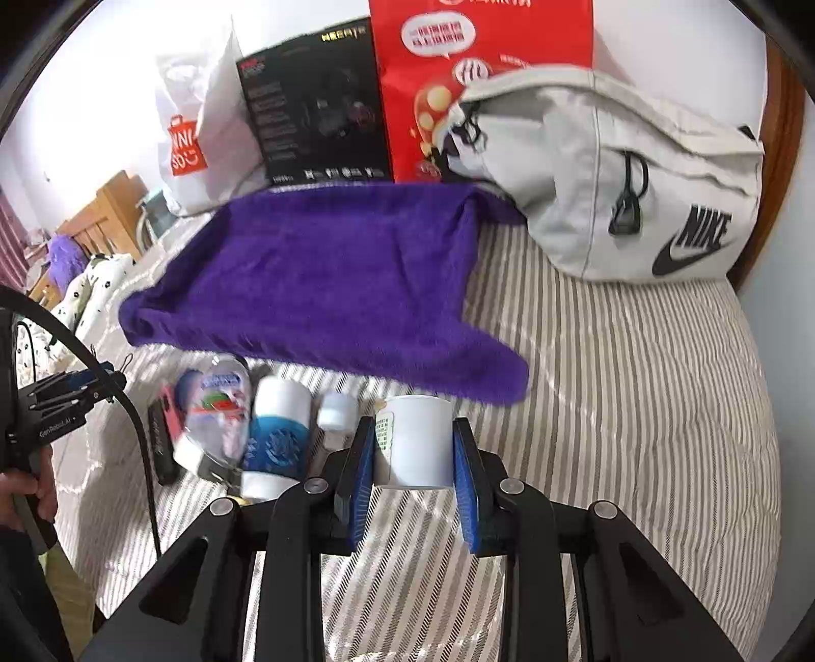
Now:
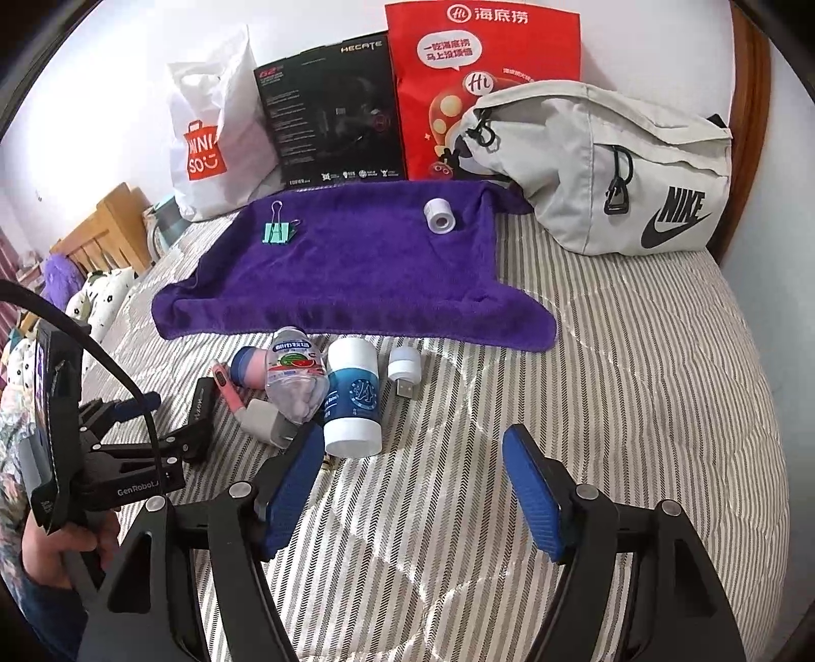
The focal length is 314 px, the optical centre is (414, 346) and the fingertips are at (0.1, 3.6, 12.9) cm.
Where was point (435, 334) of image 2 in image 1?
[381, 375]
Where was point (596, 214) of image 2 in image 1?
[598, 234]
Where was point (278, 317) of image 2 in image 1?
[223, 342]
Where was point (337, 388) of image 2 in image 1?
[257, 437]
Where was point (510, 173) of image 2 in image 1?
[497, 179]
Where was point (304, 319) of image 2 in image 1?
[247, 346]
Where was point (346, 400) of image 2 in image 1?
[262, 452]
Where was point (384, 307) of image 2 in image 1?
[321, 344]
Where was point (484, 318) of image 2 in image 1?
[431, 367]
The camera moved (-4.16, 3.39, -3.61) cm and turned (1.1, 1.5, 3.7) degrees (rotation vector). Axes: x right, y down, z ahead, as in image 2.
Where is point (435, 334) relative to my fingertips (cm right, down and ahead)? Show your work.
In image 1: (381, 375)
Lens distortion: small
With the camera's turn undone = (381, 375) rotated by (-1.1, -1.5, -3.7) degrees = (375, 384)
Shift in x = 375 - 435 = -60 px
Pixels from centre = 375 - 414 = -39 px
Depth = (focal length · move right - pixels from centre · move ahead) / shift = (314 · (-4.16) - (-39) · (-3.61)) / (-60) = (-1306.24 - 140.79) / (-60) = -1447.03 / (-60) = 24.1 cm
Right of the camera = (x - centre x) · depth / focal length = (435 - 414) · 24.1 / 314 = 1.6 cm
Down from the camera = (y - centre y) · depth / focal length = (334 - 346) · 24.1 / 314 = -0.9 cm
From the fingertips = (right, down, depth) - fingertips = (1.6, -0.9, 24.1) - (0.1, 3.6, 12.9) = (1.5, -4.5, 11.2) cm
Between the fingers? no
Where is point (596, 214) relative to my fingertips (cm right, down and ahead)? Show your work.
In image 1: (598, 234)
Lens distortion: too large to triangulate
Estimated depth ≈ 24.0 cm
Right of the camera ≈ 17.1 cm
Down from the camera ≈ -12.4 cm
From the fingertips = (right, down, depth) - fingertips = (17.1, -12.4, 24.0) - (0.1, 3.6, 12.9) = (17.0, -16.0, 11.1) cm
Between the fingers? no
